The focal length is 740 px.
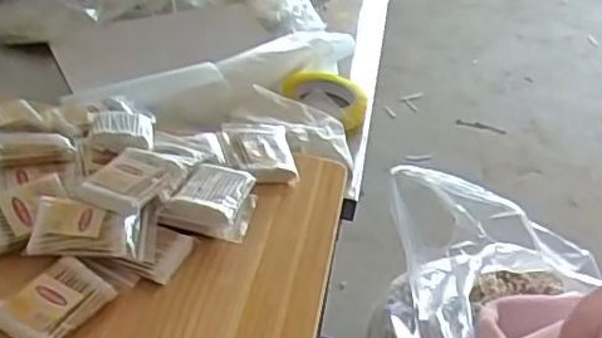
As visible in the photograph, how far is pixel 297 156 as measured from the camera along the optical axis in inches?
29.40

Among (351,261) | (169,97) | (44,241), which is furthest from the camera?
(351,261)

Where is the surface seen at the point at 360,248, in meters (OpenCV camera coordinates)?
(0.110, 0.148, 1.368)

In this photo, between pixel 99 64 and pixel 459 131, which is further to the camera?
pixel 459 131

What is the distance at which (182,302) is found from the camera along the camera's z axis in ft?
1.869

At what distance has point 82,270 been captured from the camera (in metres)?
0.564

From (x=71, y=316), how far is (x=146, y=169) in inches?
5.76

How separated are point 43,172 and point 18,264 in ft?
0.376

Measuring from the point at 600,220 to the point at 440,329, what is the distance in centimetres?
80.3

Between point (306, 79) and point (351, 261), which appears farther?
point (351, 261)

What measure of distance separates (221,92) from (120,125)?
196mm

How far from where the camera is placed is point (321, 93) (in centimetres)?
94.7

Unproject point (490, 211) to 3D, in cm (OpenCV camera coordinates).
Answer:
(29.2, 6.6, 112.3)

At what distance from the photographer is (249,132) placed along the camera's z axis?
743 millimetres

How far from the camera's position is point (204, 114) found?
0.890 m

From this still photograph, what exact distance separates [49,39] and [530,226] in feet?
2.467

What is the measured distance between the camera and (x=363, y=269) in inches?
51.76

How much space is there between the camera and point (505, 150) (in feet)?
5.506

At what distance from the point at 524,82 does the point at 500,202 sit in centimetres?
90.3

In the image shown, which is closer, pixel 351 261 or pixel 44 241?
pixel 44 241

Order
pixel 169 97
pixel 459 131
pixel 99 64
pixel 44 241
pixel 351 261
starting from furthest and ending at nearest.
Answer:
1. pixel 459 131
2. pixel 351 261
3. pixel 99 64
4. pixel 169 97
5. pixel 44 241

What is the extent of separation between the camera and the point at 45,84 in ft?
3.093

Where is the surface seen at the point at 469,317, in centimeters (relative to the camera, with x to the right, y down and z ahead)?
(19.5, 17.2, 84.5)
